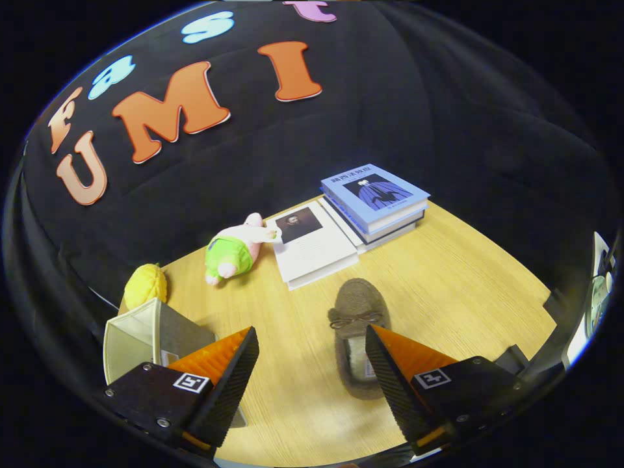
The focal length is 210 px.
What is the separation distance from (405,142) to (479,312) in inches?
29.99

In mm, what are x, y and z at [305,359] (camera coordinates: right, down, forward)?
(-11, 232, 290)

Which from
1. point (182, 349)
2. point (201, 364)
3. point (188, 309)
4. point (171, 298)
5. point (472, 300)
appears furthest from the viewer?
point (171, 298)

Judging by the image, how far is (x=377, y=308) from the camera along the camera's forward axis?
26.4 cm

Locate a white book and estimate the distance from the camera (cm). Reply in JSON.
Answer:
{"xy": [311, 250], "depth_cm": 45.3}

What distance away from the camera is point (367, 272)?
0.402 meters

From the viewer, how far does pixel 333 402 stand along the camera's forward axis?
0.214 meters

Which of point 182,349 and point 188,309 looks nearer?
point 182,349

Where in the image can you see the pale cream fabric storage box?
[139, 338]

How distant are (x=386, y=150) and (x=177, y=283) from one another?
91.0 cm

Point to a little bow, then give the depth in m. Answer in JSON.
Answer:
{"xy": [344, 322], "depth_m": 0.256}

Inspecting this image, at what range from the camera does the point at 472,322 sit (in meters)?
0.241

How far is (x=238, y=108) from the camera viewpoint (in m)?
0.526

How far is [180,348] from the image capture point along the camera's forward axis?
0.228 m

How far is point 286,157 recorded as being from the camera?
666mm

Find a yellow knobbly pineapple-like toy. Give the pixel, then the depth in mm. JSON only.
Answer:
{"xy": [145, 285], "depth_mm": 433}

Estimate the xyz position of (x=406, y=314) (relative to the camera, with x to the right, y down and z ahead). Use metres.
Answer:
(0.155, 0.150, 0.300)

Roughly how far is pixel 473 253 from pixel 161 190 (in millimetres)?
908

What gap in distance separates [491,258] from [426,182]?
66.3 centimetres

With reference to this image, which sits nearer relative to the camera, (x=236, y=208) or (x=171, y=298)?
(x=171, y=298)

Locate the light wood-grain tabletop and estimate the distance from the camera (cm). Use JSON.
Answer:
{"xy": [461, 273], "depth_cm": 32.5}

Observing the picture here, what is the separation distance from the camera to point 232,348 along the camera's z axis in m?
0.104
